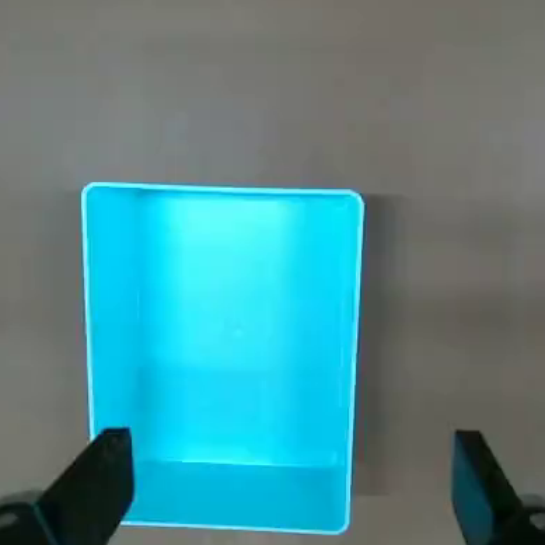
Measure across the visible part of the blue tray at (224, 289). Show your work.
Physical size ≈ 33.2 cm
Edge pixels: (211, 526), (223, 187)
Size in the image = √((223 - 211)² + (526 - 187)²) = 339 px
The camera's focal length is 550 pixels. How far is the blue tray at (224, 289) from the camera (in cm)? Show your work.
Depth = focal length × physical size / size in the image = 550 × 33.2 / 339 = 53.9 cm
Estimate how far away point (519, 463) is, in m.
0.60
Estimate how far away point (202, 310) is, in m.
0.58
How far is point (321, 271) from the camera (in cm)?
57.1
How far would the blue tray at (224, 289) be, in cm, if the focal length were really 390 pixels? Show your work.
Depth = focal length × physical size / size in the image = 390 × 33.2 / 339 = 38.2 cm
